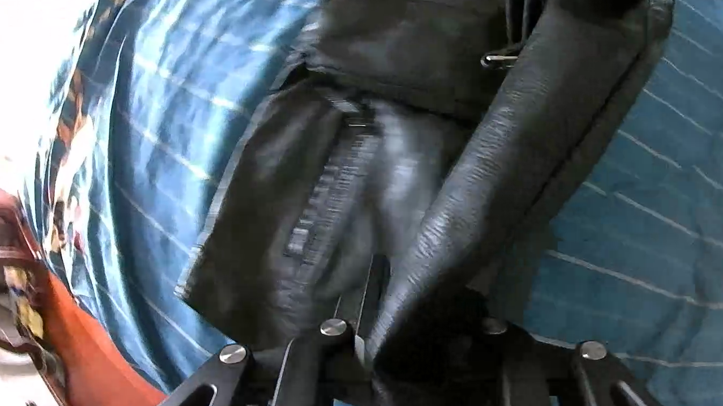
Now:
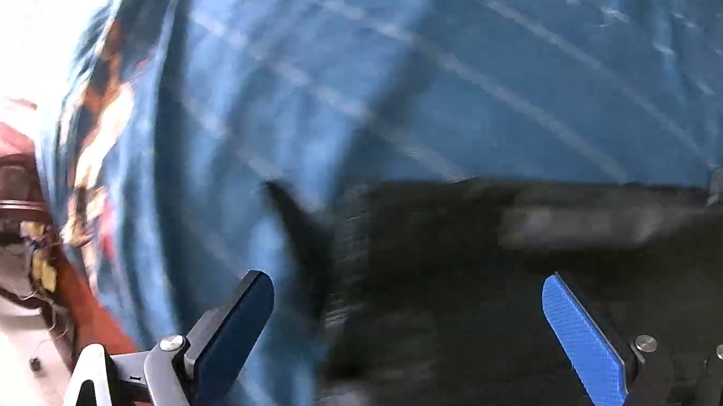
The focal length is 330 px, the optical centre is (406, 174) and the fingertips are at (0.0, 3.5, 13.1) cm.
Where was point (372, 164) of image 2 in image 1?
[247, 140]
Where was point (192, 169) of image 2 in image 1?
[137, 168]
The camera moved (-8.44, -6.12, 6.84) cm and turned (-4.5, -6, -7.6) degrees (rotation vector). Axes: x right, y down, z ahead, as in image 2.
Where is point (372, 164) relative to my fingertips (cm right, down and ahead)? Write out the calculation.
In image 1: (247, 140)
Lens distortion: too large to triangulate
Estimated depth ≈ 21.5 cm
Right of the camera = (x − centre x) × depth ÷ focal length = (372 − 406) × 21.5 ÷ 330 = -2.2 cm
Down from the camera = (y − centre y) × depth ÷ focal length = (164 − 174) × 21.5 ÷ 330 = -0.7 cm
Offset = (right, down, depth) − fingertips = (-2.2, -0.7, 21.5) − (0.0, 3.5, 13.1) = (-2.2, -4.2, 8.4) cm
Between the fingers? no
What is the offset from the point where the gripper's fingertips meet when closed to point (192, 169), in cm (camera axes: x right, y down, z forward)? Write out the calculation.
In image 1: (137, 168)
Lens distortion: too large to triangulate
Estimated depth ≈ 22.6 cm
Right of the camera ≈ -17.3 cm
Down from the camera ≈ -0.4 cm
Offset = (right, down, depth) − fingertips = (-17.3, -0.4, 22.6) − (0.0, 3.5, 13.1) = (-17.3, -3.9, 9.5) cm
Between the fingers? no
